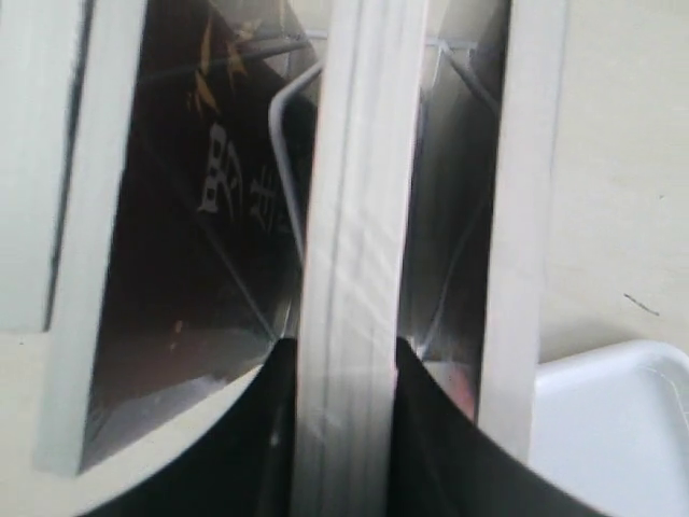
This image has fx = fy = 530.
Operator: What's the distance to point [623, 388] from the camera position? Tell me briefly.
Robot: Around 30.2 centimeters.
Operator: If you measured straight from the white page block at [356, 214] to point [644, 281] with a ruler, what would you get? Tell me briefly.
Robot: About 27.7 centimeters.
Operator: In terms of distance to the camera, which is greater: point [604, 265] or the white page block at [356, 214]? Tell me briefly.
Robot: Point [604, 265] is farther.
